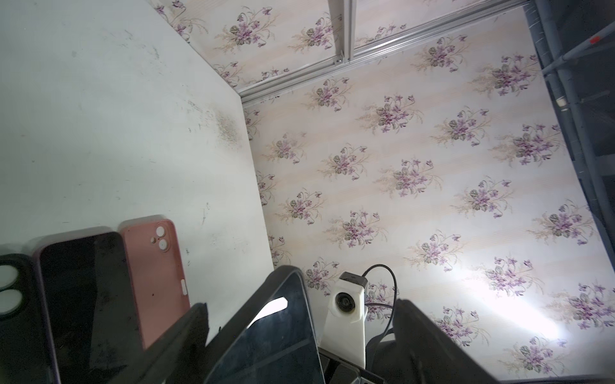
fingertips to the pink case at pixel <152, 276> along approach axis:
14.0 cm
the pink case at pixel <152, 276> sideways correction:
left by 19.5 cm
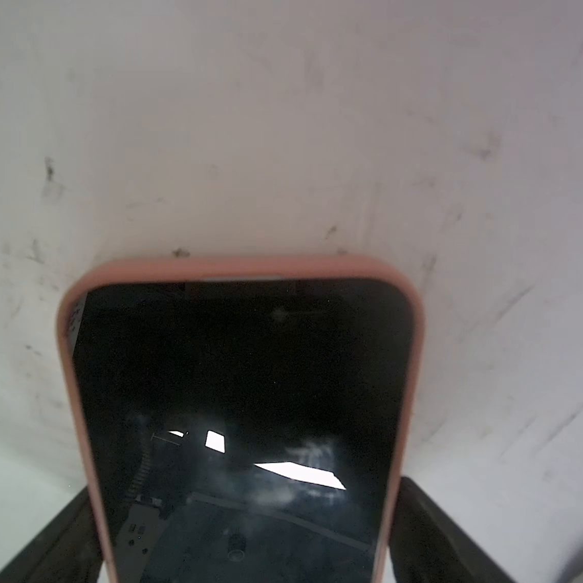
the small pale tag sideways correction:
left by 3.4 cm
